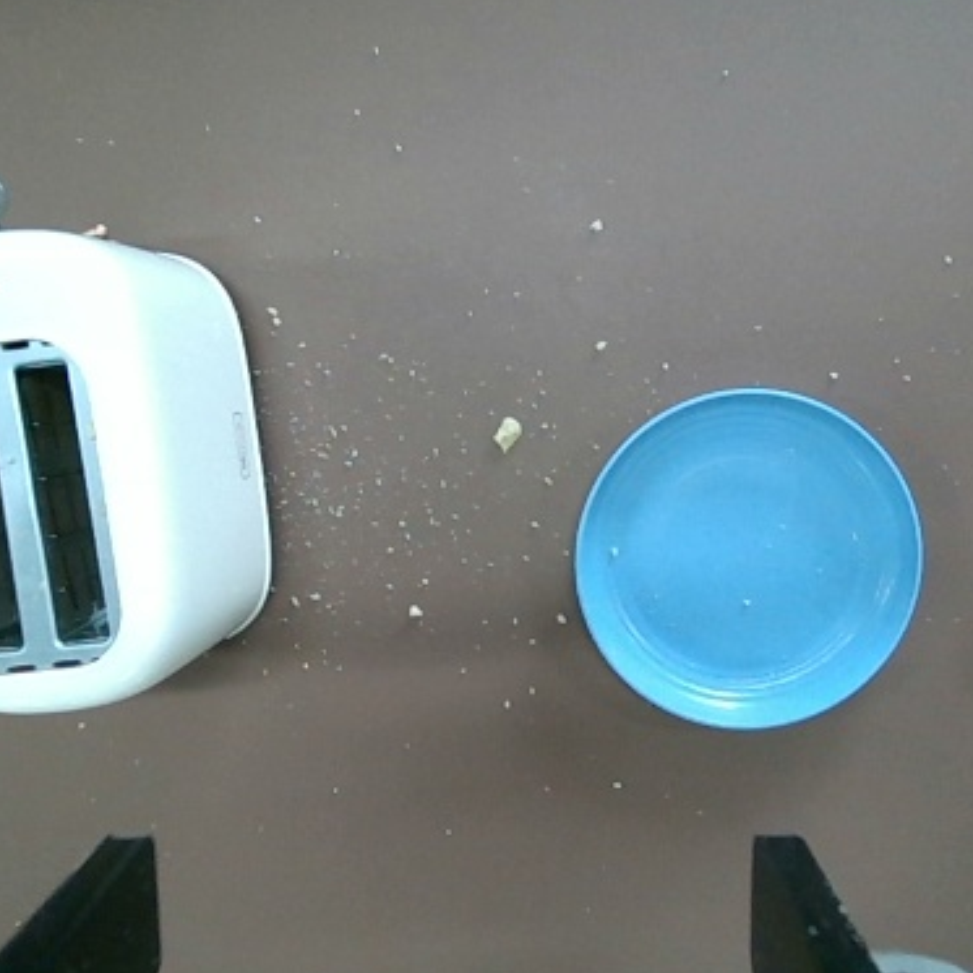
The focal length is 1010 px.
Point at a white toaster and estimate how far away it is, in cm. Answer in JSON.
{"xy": [58, 384], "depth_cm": 46.4}
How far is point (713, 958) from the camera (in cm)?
62.7
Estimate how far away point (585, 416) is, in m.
0.598
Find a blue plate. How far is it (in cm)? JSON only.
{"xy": [749, 536], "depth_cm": 59.4}
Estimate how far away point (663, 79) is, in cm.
57.8
